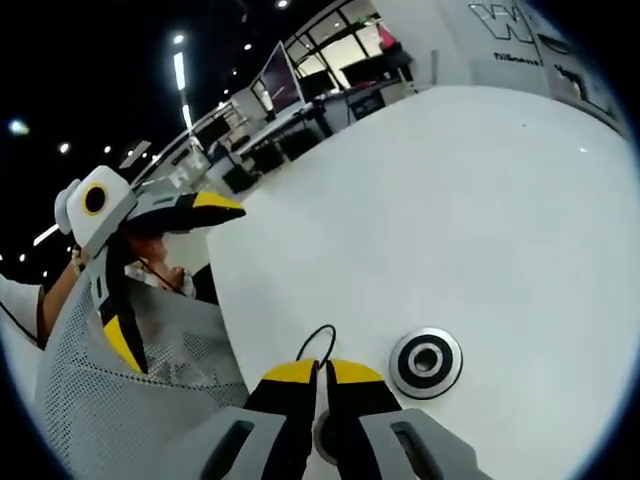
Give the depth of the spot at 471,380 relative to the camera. 8.6cm
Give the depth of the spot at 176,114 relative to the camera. 270.8cm
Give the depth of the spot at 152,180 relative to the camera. 328.1cm
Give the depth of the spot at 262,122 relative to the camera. 374.4cm
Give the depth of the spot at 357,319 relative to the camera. 15.4cm
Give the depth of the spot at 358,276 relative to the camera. 18.1cm
